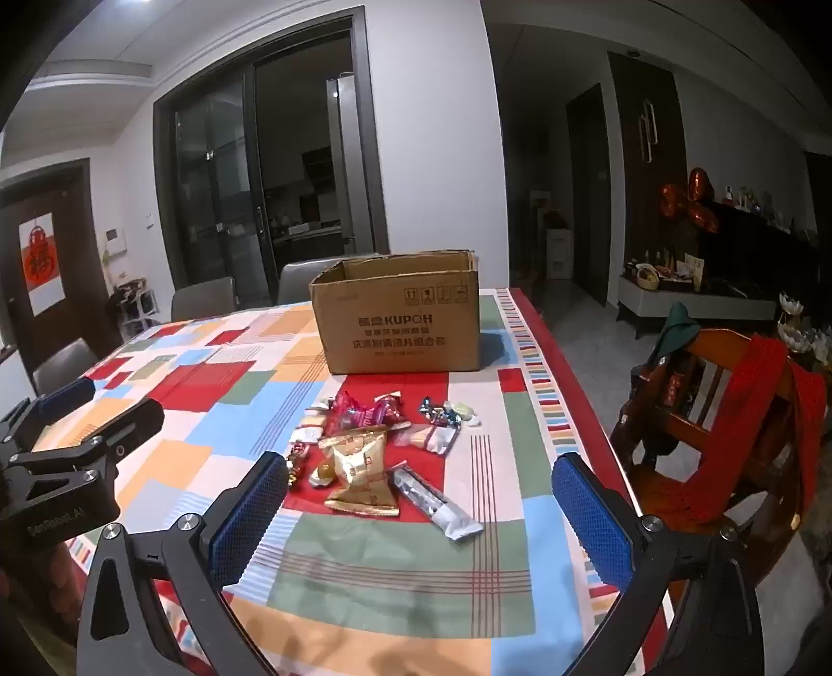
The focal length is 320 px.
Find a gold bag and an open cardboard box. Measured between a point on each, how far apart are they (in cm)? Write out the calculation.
Gold bag: at (359, 467), depth ≈ 26.2 cm
Open cardboard box: at (400, 317), depth ≈ 43.2 cm
Difference across the image ≈ 15.1 cm
Depth difference = 43.2 − 26.2 = 17.0 cm
Straight-line distance = √(difference across the image² + depth difference²) = √(15.1² + 17.0²) = 22.7 cm
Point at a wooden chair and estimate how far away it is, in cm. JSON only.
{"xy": [687, 430], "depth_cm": 41.3}
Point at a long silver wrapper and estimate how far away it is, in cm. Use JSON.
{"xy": [437, 502], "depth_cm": 25.3}
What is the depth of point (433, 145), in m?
1.273
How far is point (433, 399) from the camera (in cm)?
41.6
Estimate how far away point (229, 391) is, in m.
0.482
